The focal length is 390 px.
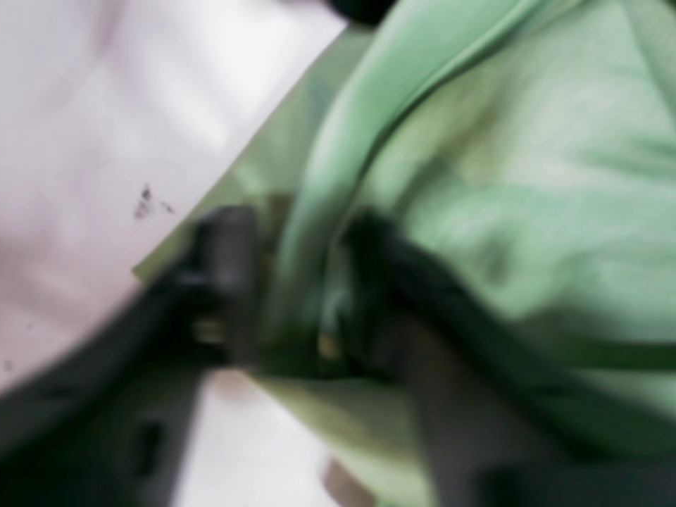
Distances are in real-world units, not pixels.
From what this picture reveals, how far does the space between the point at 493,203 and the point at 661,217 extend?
0.049 meters

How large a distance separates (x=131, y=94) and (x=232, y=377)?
13.3cm

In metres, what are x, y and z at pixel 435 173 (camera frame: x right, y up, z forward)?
(0.031, 0.026, 0.128)

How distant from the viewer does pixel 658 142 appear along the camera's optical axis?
0.409 ft

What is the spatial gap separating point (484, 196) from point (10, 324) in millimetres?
199

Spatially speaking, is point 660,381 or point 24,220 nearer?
point 660,381

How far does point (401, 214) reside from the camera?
127mm

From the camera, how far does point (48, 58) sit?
173 mm

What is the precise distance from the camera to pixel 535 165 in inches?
4.89

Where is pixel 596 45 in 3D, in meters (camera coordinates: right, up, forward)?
(0.079, 0.064, 0.125)

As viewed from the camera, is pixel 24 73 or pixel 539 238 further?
pixel 24 73

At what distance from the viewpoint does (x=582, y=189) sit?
125 mm

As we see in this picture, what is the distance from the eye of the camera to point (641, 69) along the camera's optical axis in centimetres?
12.5

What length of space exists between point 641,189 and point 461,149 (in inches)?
2.13

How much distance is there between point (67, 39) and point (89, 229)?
0.312 feet

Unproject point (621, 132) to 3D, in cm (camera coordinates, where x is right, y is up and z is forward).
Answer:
(8.6, 3.7, 12.5)

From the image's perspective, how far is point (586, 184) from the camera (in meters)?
0.125

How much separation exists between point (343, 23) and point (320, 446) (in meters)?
0.169

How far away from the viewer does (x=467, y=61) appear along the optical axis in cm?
12.7

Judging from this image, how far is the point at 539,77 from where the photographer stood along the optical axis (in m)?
0.125
